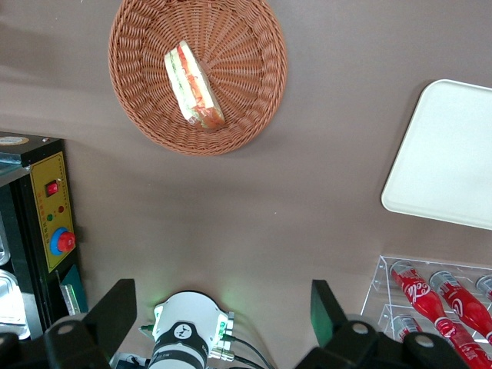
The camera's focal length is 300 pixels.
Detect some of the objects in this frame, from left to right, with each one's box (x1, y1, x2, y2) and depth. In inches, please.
- black yellow machine: [0, 132, 87, 339], 23.3 in
- brown wicker basket: [109, 0, 287, 155], 20.3 in
- wrapped sandwich: [165, 41, 224, 131], 17.7 in
- clear plastic bin: [361, 256, 492, 354], 28.6 in
- white tray: [381, 80, 492, 230], 23.3 in
- red soda bottle: [390, 261, 455, 337], 22.5 in
- red soda bottle: [430, 271, 492, 344], 23.3 in
- red soda bottle: [449, 321, 492, 369], 19.8 in

